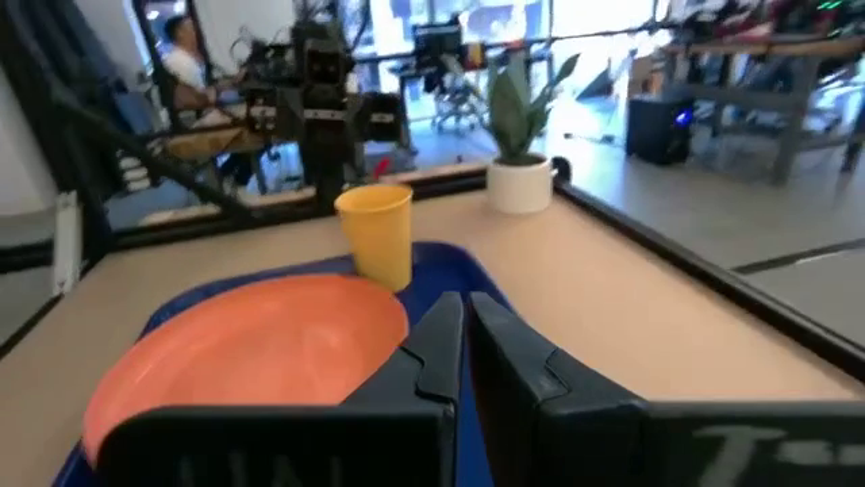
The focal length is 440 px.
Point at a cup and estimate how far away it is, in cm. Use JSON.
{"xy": [383, 242], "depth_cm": 44.9}
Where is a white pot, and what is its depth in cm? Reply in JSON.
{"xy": [518, 183], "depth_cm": 65.9}
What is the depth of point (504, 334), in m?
0.080
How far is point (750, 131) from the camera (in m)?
3.702
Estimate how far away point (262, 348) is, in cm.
39.7
